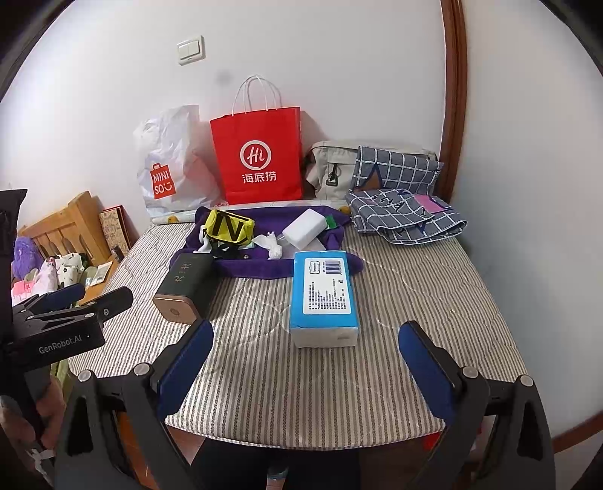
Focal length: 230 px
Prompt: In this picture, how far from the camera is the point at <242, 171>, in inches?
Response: Around 23.2 inches.

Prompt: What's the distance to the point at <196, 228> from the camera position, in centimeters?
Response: About 52.6 centimeters from the camera.

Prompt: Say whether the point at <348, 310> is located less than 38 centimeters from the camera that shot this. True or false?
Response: true

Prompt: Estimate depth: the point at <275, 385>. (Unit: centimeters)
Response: Roughly 27.9 centimeters.

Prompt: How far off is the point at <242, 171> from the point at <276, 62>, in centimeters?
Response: Around 34.7 centimeters.

